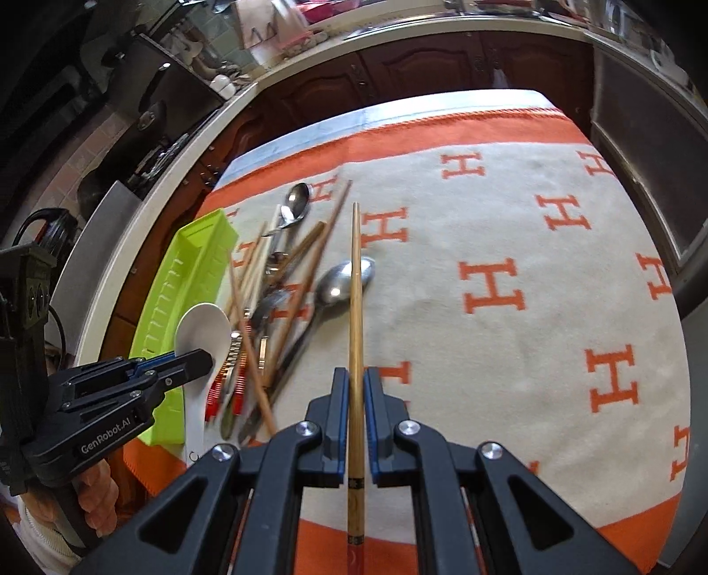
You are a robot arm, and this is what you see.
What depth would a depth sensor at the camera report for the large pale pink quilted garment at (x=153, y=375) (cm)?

I don't see the large pale pink quilted garment anywhere in the frame.

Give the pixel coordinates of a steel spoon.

(x=341, y=283)

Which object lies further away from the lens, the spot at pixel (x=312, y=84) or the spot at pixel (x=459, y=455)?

the spot at pixel (x=312, y=84)

